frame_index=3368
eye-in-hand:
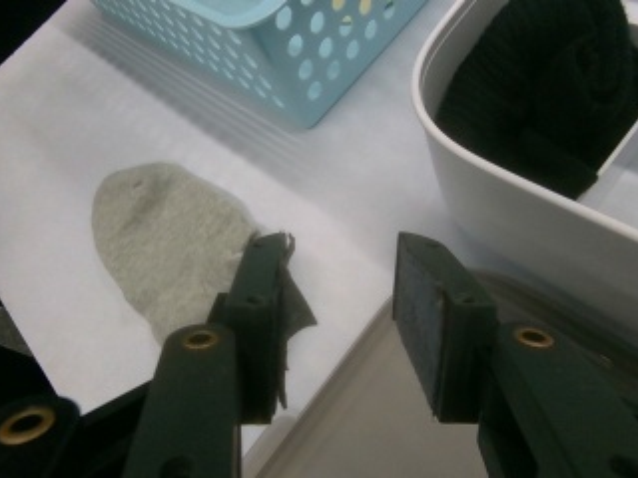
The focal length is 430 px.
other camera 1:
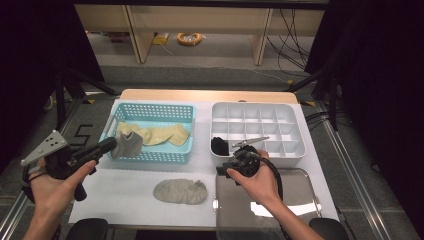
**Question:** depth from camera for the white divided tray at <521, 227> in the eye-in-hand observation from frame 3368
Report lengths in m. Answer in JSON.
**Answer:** {"answer_m": 0.136}

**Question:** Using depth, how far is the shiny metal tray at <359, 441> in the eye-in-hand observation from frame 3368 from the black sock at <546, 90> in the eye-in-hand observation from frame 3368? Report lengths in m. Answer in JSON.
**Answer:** {"answer_m": 0.140}

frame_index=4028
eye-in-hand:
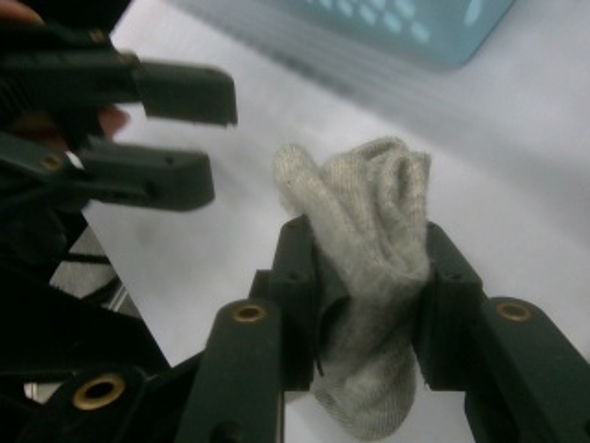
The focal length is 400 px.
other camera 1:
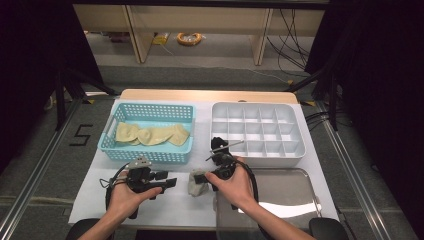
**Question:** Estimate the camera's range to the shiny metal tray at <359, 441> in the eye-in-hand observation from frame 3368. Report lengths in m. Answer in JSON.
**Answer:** {"answer_m": 0.167}

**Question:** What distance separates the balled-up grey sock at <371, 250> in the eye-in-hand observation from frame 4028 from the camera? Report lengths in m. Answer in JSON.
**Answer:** {"answer_m": 0.079}

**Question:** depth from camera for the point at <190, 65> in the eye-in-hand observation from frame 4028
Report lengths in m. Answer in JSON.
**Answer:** {"answer_m": 0.162}

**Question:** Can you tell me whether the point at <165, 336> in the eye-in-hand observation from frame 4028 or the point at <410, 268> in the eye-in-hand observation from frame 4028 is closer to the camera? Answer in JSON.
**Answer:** {"answer": "point at <410, 268> in the eye-in-hand observation from frame 4028"}

